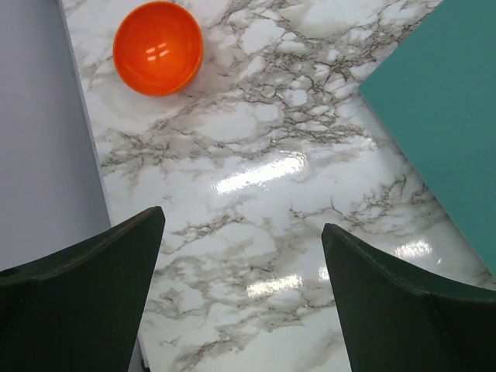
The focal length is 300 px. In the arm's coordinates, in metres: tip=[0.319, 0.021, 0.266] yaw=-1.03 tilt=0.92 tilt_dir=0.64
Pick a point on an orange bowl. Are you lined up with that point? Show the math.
Orange bowl: at (157, 42)
Spot straight below the gripper: (270, 210)
Error right in the picture ≈ -0.145 m
Error up in the picture ≈ 0.221 m
Picture right, in the arm's axes = (cos(yaw), sin(yaw)) = (cos(-1.03), sin(-1.03)) = (0.515, -0.857)
Picture up, in the arm's axes = (-sin(yaw), cos(yaw)) = (0.857, 0.515)
Move = error right × picture right + error up × picture up = -0.145 × (0.515, -0.857) + 0.221 × (0.857, 0.515) = (0.115, 0.238) m
Goal = tip + move = (0.319, 0.021) + (0.115, 0.238) = (0.434, 0.259) m
Length of the move = √(0.115² + 0.238²) = 0.264 m
Lined up (within 0.02 m)? 0.264 ≥ 0.02, so no
